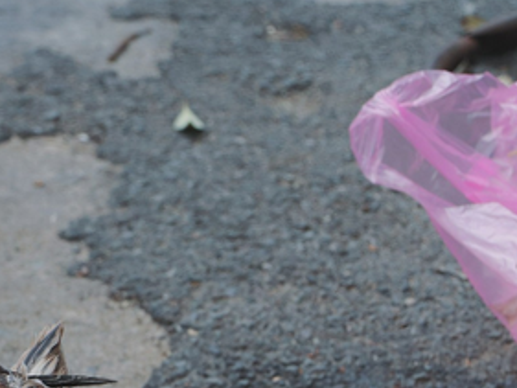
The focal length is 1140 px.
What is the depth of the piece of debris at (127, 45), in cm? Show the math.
Endpoints: (107, 62), (148, 28)
Actual span ≈ 22.6 cm
Span in pixels = √((148 − 107)² + (62 − 28)²) = 53 px
Depth = focal length × actual span ÷ span in pixels = 1140 × 22.6 ÷ 53 = 486.1 cm
